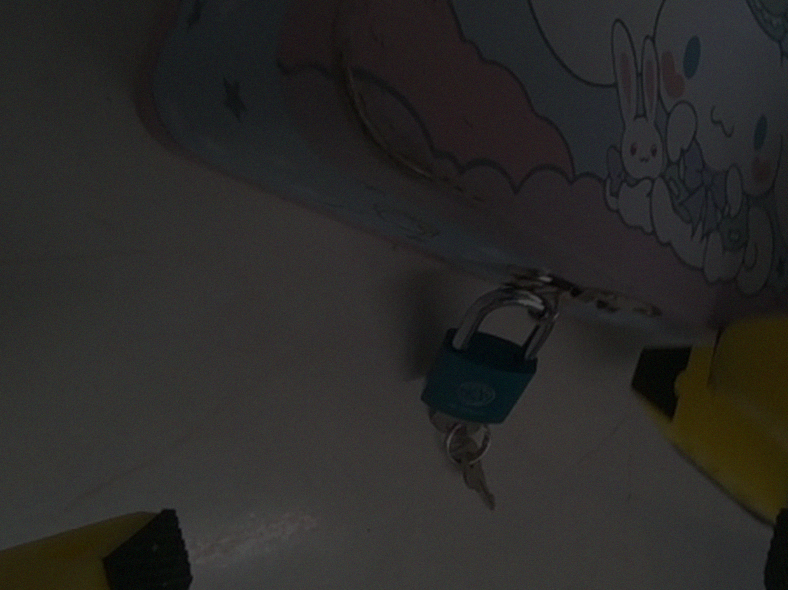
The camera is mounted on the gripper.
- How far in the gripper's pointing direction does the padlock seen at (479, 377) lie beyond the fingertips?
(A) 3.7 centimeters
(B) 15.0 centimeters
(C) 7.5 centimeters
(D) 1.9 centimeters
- C
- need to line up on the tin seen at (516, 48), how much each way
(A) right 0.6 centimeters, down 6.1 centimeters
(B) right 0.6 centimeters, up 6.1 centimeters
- B
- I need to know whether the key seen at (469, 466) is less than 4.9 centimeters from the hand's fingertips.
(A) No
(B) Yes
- A
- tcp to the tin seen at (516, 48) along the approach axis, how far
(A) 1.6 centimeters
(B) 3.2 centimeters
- B
